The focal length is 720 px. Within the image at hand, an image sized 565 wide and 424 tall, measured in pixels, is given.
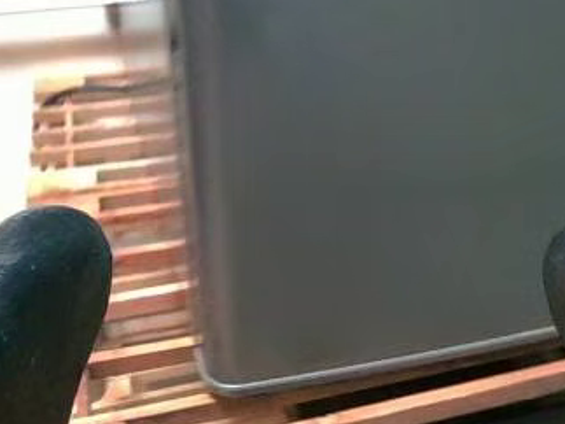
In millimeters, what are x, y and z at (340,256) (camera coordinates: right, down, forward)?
(26, 20, 317)

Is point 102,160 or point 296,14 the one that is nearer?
point 296,14

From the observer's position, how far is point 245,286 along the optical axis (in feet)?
1.031

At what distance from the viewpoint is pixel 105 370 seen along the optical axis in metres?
0.371

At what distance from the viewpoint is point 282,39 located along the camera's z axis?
25.8 centimetres

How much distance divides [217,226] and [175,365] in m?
0.113

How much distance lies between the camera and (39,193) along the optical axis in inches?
20.37

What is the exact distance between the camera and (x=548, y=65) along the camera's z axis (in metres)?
0.291

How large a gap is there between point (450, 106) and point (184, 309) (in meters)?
0.209

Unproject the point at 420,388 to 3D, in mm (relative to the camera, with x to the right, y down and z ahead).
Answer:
(72, 91, 376)

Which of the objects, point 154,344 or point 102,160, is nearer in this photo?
point 154,344

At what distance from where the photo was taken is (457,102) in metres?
0.289

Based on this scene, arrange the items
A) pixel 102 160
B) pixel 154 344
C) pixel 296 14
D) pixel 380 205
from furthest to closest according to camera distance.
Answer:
pixel 102 160 → pixel 154 344 → pixel 380 205 → pixel 296 14

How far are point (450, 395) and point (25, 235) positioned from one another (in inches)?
12.17

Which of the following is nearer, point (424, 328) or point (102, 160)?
point (424, 328)

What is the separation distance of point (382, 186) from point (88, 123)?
41.5cm

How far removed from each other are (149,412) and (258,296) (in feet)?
0.274

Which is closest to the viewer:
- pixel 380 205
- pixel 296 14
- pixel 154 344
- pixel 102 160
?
pixel 296 14

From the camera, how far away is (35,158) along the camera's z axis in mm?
580

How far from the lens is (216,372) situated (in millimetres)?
346

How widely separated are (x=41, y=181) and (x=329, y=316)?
0.294 meters

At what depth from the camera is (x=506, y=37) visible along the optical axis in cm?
27.9

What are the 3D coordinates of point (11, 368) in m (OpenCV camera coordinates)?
(-0.027, 0.015, 0.071)
